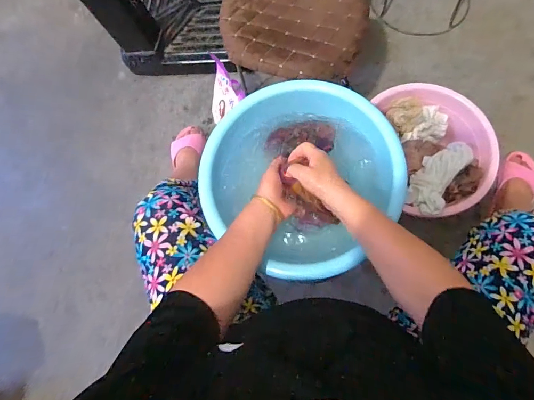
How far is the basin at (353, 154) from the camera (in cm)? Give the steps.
Opposite edges: (198, 180), (407, 180)
Physical size: about 37.3 cm
Size in the image = 407 - 198 = 209 px
Focal length: about 340 px
Distance from the camera = focal length * physical size / size in the image = 340 * 37.3 / 209 = 60.7 cm
